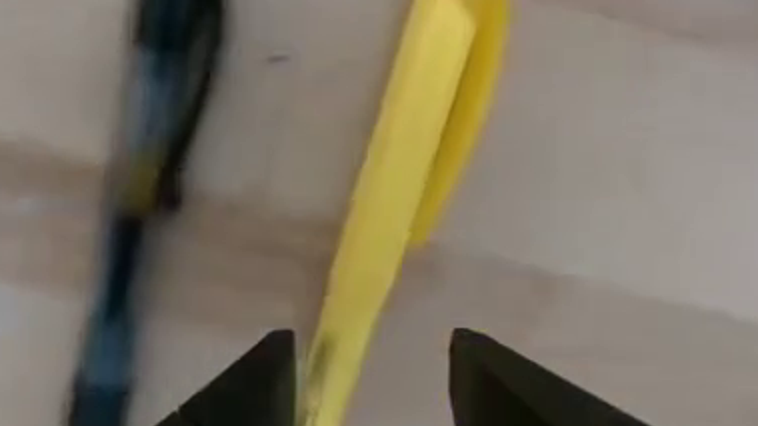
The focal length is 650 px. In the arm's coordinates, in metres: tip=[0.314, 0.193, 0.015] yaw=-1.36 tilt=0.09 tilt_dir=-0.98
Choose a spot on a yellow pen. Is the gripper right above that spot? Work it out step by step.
Yellow pen: pixel (397, 181)
Where the gripper would land: (361, 323)
Offset right in the picture ≈ 0.006 m
Offset up in the picture ≈ 0.027 m
Picture right, in the arm's axes = (cos(yaw), sin(yaw)) = (cos(-1.36), sin(-1.36)) = (0.209, -0.978)
Picture up, in the arm's axes = (-sin(yaw), cos(yaw)) = (0.978, 0.209)
Move = offset right × picture right + offset up × picture up = 0.006 × (0.209, -0.978) + 0.027 × (0.978, 0.209) = (0.028, 0.000) m
Goal = tip + move = (0.314, 0.193) + (0.028, 0.000) = (0.342, 0.193) m
Length of the move = √(0.028² + 0.000²) = 0.028 m
Lined up (within 0.02 m)? 0.028 ≥ 0.02, so no
